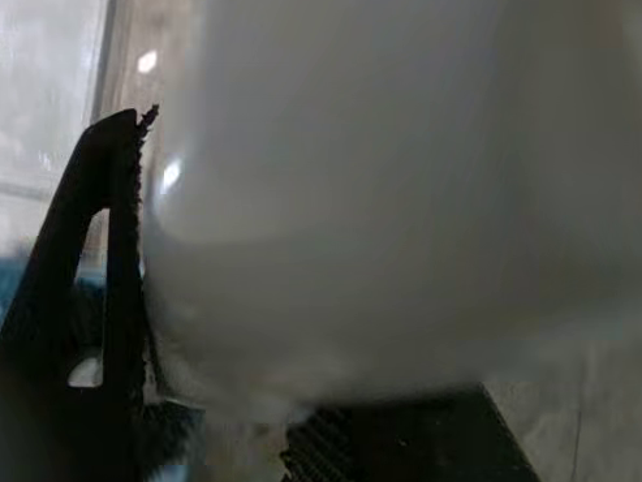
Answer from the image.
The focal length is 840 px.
farther of the spot at (597, 457) and the spot at (59, 17) ... The spot at (597, 457)
depth offset the spot at (604, 439) relative to the spot at (24, 55) ... 14.3 cm
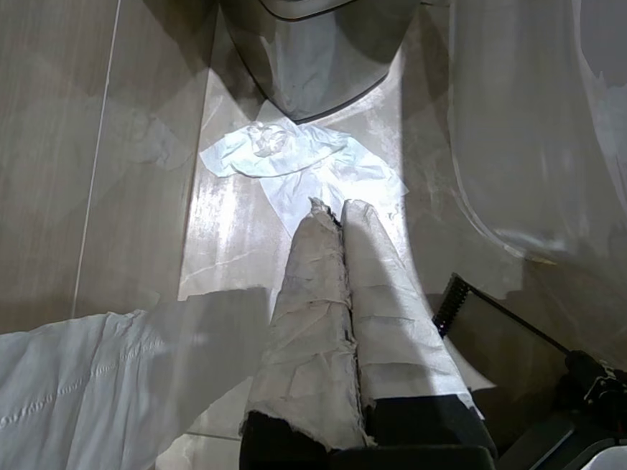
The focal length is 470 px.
farther of the spot at (582, 148) and the spot at (276, 224) ... The spot at (276, 224)
depth offset the spot at (204, 102) relative to the spot at (355, 53) ... 17.3 cm
